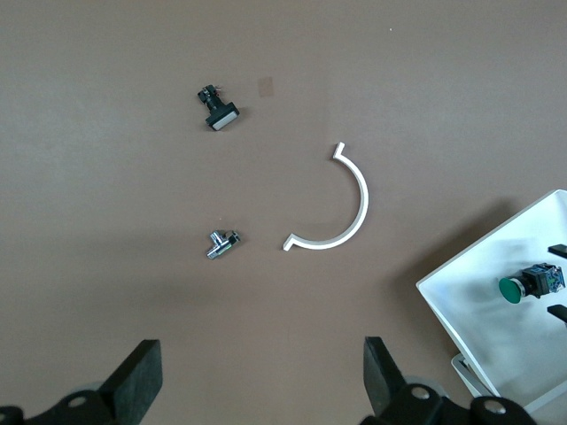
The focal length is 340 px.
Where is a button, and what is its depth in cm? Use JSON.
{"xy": [526, 283], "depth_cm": 49.1}
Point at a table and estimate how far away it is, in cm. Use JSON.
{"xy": [263, 384], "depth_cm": 60.7}
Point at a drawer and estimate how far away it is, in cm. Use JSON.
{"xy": [469, 310], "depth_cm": 51.4}
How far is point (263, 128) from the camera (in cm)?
54.8
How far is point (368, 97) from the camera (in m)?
0.544
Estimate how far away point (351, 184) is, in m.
0.562
